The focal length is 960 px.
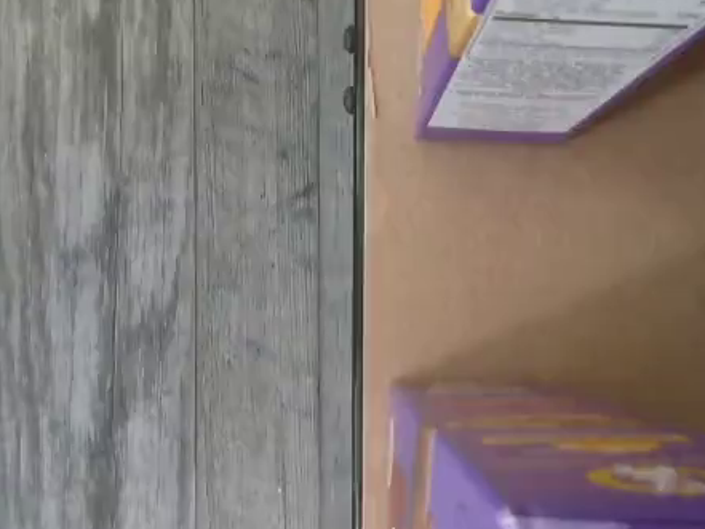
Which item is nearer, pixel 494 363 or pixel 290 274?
pixel 494 363

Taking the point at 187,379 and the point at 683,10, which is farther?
the point at 187,379

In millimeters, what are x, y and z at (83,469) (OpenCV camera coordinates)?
(-101, 77, 365)

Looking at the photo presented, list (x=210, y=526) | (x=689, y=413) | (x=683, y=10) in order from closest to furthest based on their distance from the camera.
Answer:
(x=683, y=10), (x=689, y=413), (x=210, y=526)

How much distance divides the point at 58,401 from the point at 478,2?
0.254 meters

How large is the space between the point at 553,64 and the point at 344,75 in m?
0.175

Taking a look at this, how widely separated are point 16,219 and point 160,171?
0.183ft

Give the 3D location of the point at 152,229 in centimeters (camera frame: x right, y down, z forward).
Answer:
(-7.6, -1.3, 37.0)

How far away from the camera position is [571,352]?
0.989ft

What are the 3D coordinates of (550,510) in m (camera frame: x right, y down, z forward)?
(0.022, 0.027, 0.104)

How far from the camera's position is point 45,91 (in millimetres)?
371

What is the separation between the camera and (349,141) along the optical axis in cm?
37.3

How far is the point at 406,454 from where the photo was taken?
0.737 ft

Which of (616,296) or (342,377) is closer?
(616,296)

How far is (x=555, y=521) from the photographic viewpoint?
4.01 inches

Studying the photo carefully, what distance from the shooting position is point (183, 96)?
1.220ft

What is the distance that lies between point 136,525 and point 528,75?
236 mm

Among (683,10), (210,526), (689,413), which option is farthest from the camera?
(210,526)

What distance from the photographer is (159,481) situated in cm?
36.5

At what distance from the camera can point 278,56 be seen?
0.373m

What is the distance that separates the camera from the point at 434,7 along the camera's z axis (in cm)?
23.8

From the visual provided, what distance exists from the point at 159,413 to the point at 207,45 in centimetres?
14.0

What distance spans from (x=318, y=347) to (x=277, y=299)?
0.024m
